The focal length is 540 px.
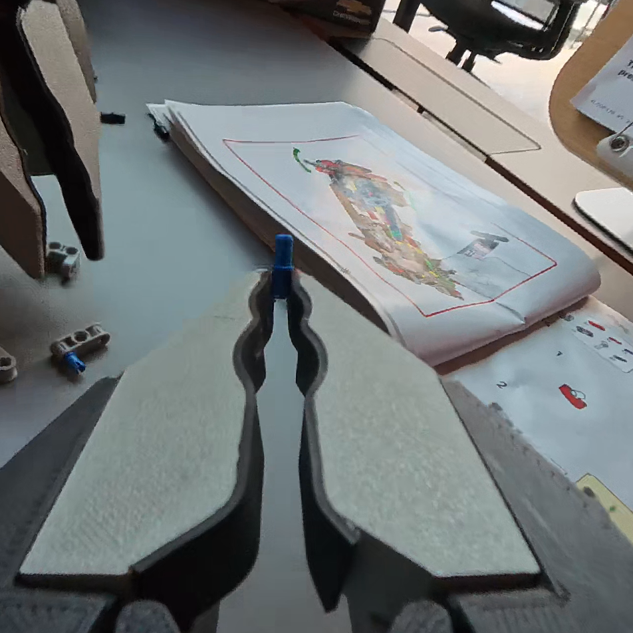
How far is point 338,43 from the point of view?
63.0 cm

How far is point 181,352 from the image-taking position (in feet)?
0.331

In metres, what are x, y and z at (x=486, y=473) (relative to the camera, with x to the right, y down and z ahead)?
(0.025, 0.023, 0.079)

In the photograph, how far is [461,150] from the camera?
494mm

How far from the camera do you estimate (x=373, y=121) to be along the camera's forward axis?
465mm

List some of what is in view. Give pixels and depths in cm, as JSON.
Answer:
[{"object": "loose blue pin", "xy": [282, 264], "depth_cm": 13.7}, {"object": "open instruction booklet", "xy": [403, 216], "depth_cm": 35.6}]

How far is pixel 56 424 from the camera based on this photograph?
83mm

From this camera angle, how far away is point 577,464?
9.68 inches

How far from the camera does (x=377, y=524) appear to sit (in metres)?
0.070

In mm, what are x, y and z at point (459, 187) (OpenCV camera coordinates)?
(104, -94, 406)

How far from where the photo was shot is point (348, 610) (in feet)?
0.571
